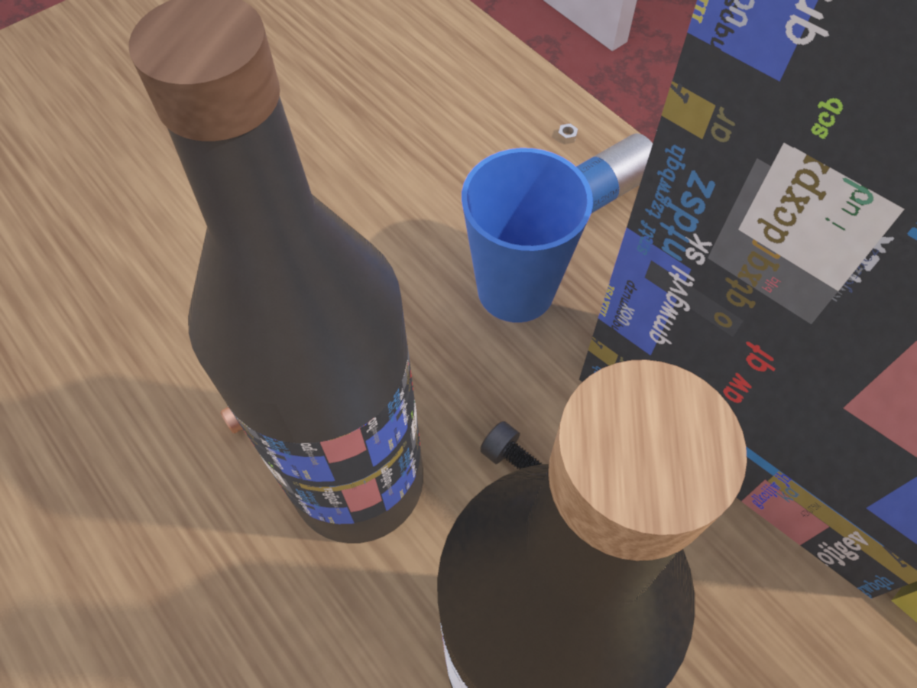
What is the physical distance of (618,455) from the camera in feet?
0.395

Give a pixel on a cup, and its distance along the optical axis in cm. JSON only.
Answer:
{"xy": [525, 216], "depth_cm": 46.9}

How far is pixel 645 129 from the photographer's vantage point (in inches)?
64.02

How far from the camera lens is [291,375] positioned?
0.244 m

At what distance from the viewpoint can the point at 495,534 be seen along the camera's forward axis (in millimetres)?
194

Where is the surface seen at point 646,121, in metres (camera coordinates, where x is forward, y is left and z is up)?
(1.637, -0.408, 0.483)

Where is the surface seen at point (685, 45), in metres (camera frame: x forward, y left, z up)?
(0.245, -0.074, 0.097)

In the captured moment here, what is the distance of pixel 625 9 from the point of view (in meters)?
1.654

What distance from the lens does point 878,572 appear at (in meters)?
0.377

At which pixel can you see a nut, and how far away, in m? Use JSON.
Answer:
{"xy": [568, 130], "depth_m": 0.558}

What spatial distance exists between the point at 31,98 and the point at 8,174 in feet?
0.252

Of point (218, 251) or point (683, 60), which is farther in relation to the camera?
point (683, 60)

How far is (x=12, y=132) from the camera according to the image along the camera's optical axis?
0.562 metres

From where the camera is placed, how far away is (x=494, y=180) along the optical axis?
1.442 ft

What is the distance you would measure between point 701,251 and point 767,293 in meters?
0.031

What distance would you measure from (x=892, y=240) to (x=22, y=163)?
1.833ft

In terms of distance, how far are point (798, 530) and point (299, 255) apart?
0.317 meters

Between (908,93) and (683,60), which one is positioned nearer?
(908,93)

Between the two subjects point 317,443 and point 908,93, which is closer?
point 908,93
